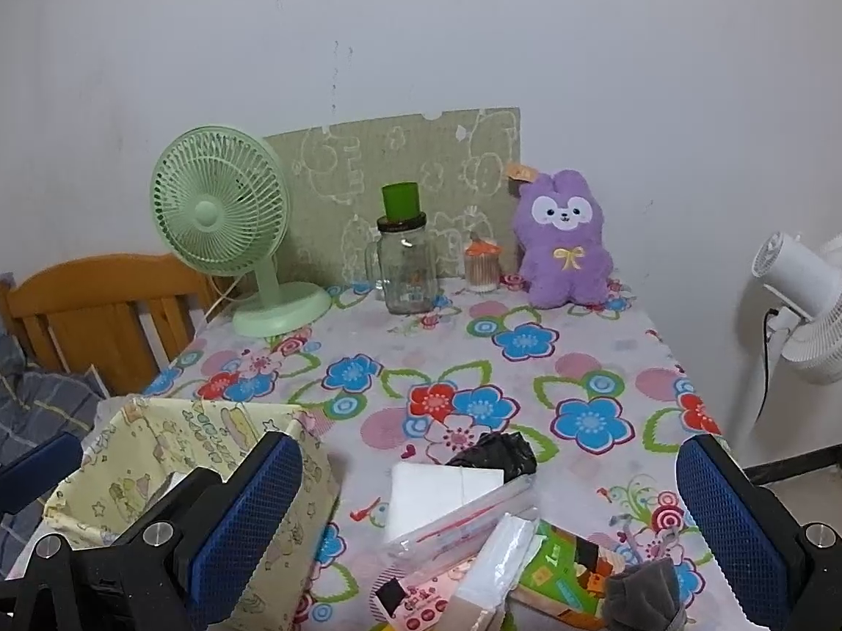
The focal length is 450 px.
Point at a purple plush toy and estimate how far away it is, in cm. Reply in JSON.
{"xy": [567, 264], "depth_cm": 64.0}
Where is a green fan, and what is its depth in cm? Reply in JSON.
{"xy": [220, 191], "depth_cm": 49.5}
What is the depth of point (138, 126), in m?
0.642
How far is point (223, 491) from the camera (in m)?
0.080
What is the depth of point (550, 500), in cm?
34.7
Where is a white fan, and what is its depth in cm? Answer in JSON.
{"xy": [840, 293], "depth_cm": 59.3}
